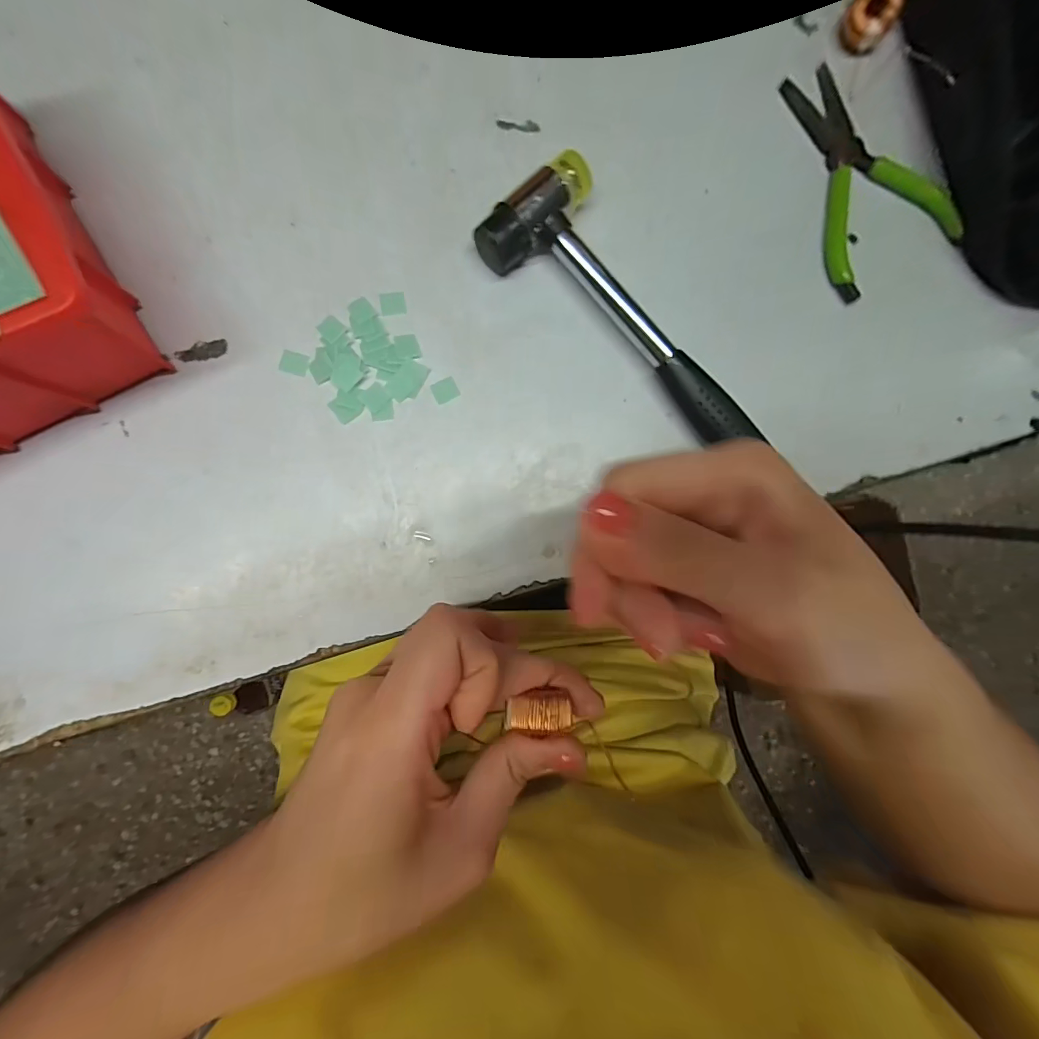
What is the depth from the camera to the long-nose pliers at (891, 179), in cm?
24.0
